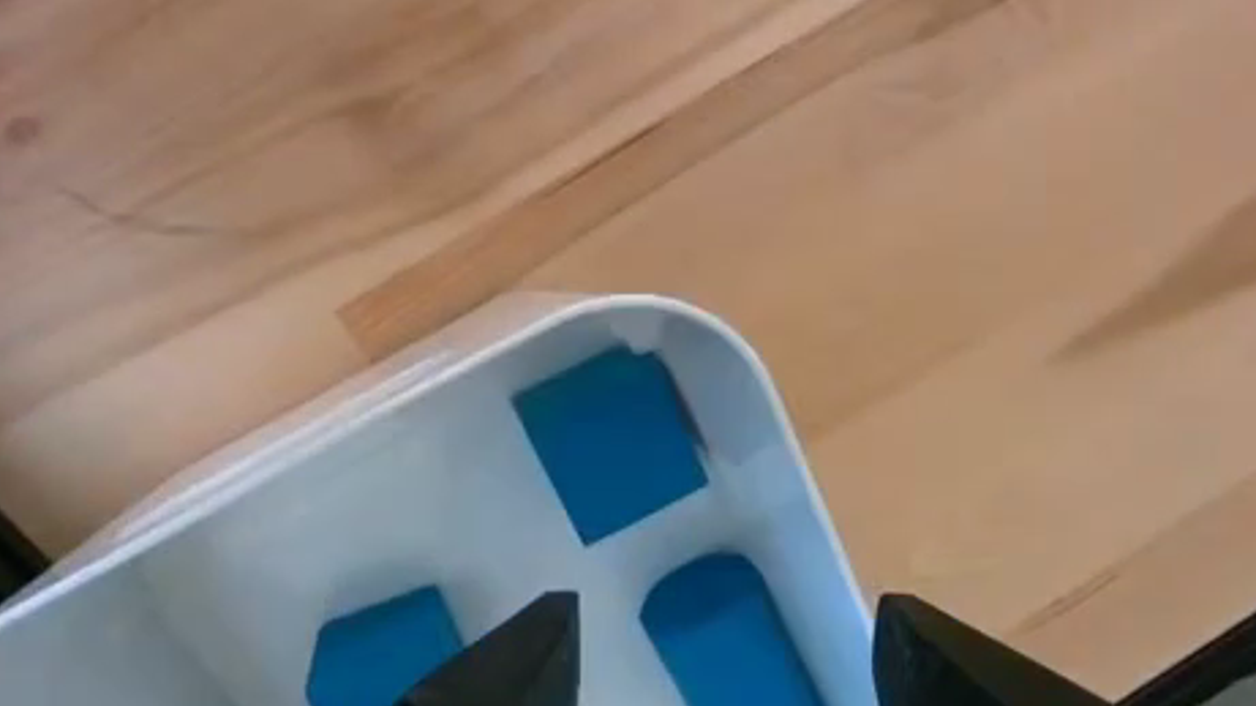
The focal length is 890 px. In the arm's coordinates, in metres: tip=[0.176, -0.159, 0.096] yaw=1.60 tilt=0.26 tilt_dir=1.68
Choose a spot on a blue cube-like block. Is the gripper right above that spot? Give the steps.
Blue cube-like block: at (390, 641)
Spot straight below the gripper: (603, 447)
Error right in the picture ≈ -0.048 m
Error up in the picture ≈ -0.044 m
Picture right, in the arm's axes = (cos(yaw), sin(yaw)) = (cos(1.60), sin(1.60)) = (-0.029, 1.000)
Picture up, in the arm's axes = (-sin(yaw), cos(yaw)) = (-1.000, -0.029)
Move = error right × picture right + error up × picture up = -0.048 × (-0.029, 1.000) + (-0.044) × (-1.000, -0.029) = (0.045, -0.047) m
Goal = tip + move = (0.176, -0.159) + (0.045, -0.047) = (0.221, -0.206) m
Distance to move = √(0.045² + (-0.047)²) = 0.065 m
Lined up (within 0.02 m)? 0.065 ≥ 0.02, so no
